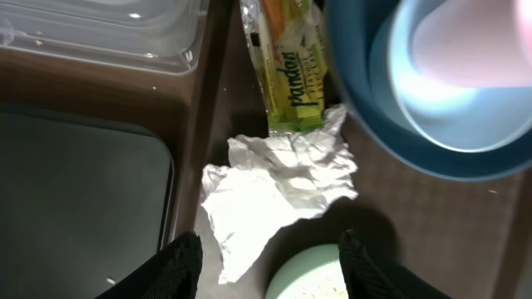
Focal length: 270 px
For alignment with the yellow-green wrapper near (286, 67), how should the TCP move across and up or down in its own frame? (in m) right by 0.013 m, up by 0.042 m
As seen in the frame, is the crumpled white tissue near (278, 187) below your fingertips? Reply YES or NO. NO
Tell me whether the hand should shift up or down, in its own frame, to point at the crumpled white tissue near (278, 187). down
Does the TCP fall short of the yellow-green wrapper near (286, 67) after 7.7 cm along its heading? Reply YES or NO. YES
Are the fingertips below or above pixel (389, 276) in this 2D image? above
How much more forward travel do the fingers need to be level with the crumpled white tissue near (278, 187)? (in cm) approx. 7.4 cm
